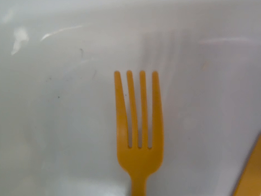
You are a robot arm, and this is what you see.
the point at column 161, row 156 depth value ... 3.6 inches
measured depth of the point at column 200, row 22 ... 3.3 inches
the point at column 232, row 31 distance from lens ... 3.3 inches
Distance (the point at column 206, row 192, the fork at pixel column 140, row 159) ... 1.6 inches
depth to the fork at pixel column 140, row 159 ... 3.5 inches
the point at column 193, row 78 distance from lens ... 3.5 inches
depth to the point at column 66, row 95 ... 3.6 inches
